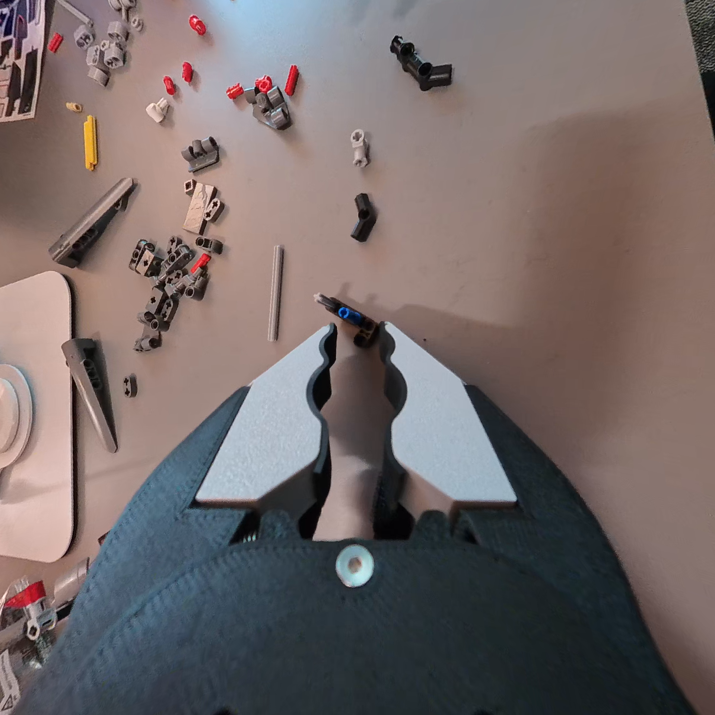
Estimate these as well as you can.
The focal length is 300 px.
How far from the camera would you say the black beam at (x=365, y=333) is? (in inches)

6.0 in

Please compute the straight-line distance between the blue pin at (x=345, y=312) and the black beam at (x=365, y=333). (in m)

0.015 m

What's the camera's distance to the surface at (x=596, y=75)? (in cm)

12.9 cm

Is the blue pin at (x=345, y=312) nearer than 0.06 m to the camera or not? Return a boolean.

False

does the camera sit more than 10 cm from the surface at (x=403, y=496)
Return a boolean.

False

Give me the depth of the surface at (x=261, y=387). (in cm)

9.3 cm

